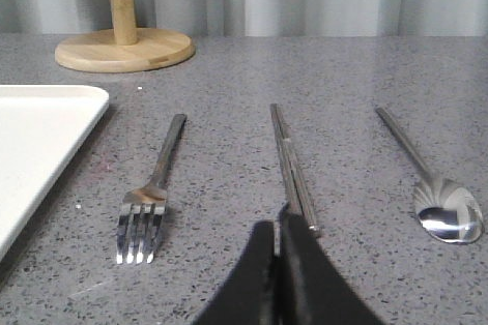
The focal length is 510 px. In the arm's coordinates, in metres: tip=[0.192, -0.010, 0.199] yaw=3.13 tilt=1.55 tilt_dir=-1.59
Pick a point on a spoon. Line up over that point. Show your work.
Spoon: pixel (448, 211)
Where the gripper would land: below the image
Gap right in the image ≈ 0.096 m
Gap up in the image ≈ 0.156 m
Image right, in the arm's axes = (cos(yaw), sin(yaw)) = (cos(3.13), sin(3.13)) = (-1.000, 0.012)
Image up, in the arm's axes = (-sin(yaw), cos(yaw)) = (-0.012, -1.000)
Move = gap right * image right + gap up * image up = 0.096 * (-1.000, 0.012) + 0.156 * (-0.012, -1.000) = (-0.098, -0.155) m
Goal = tip + move = (0.192, -0.010) + (-0.098, -0.155) = (0.094, -0.165) m
Length of the move = sqrt((-0.098)^2 + (-0.155)^2) = 0.183 m
Lined up before the move (within 0.02 m)? 0.183 >= 0.02, so no
